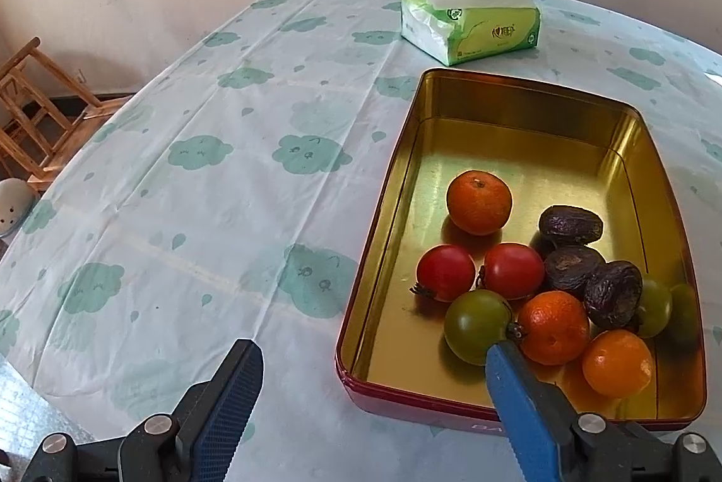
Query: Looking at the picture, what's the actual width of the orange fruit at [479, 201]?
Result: Around 4.0 centimeters across.
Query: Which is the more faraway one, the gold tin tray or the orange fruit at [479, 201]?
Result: It's the gold tin tray.
